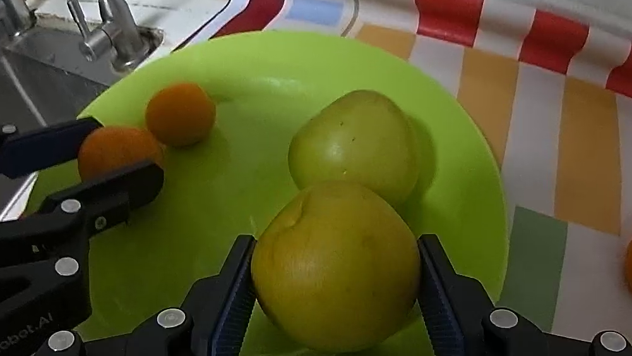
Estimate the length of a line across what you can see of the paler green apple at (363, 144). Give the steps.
Actual size ≈ 4.3 cm
Edge pixels: (298, 131), (417, 155)
Apparent size = √((417 − 298)² + (155 − 131)²) = 121 px
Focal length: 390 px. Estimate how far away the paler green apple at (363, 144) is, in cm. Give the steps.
Depth = focal length × actual size / apparent size = 390 × 4.3 / 121 = 13.9 cm
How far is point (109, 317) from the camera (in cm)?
12.5
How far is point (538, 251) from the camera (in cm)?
14.5
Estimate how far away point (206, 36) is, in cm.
27.0
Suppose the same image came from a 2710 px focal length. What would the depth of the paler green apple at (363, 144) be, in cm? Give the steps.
Depth = focal length × actual size / apparent size = 2710 × 4.3 / 121 = 96.3 cm
